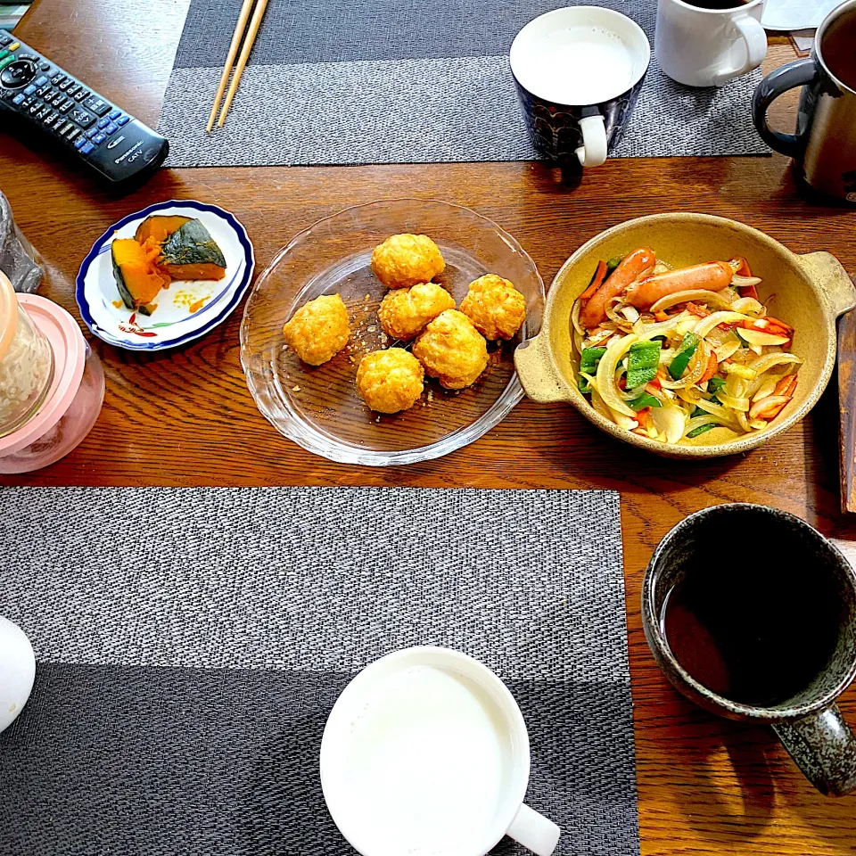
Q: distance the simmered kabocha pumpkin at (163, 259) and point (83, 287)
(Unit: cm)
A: Estimated: 6.0 centimetres.
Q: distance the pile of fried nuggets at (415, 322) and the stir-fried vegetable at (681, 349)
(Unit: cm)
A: Estimated: 17.0 centimetres.
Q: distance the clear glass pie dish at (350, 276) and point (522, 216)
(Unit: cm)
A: Estimated: 12.6 centimetres.
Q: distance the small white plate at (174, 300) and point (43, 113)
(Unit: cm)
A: Estimated: 19.9 centimetres.
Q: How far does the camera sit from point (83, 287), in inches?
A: Roughly 34.1 inches from the viewpoint.
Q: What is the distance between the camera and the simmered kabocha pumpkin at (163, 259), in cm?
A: It's 85.7 centimetres away.
